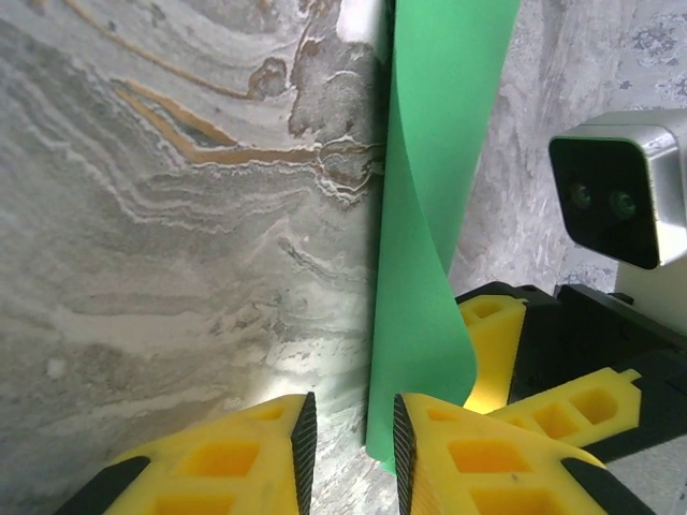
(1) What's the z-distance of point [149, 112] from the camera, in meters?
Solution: Around 0.059 meters.
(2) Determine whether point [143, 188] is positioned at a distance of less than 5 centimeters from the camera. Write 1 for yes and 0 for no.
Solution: 0
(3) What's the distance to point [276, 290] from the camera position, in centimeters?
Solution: Around 9.3 centimeters.
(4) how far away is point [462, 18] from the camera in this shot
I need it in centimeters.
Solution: Around 13.1 centimeters.
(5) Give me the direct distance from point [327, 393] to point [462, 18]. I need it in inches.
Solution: Around 4.8 inches.
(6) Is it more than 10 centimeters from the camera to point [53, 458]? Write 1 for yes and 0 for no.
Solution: 0
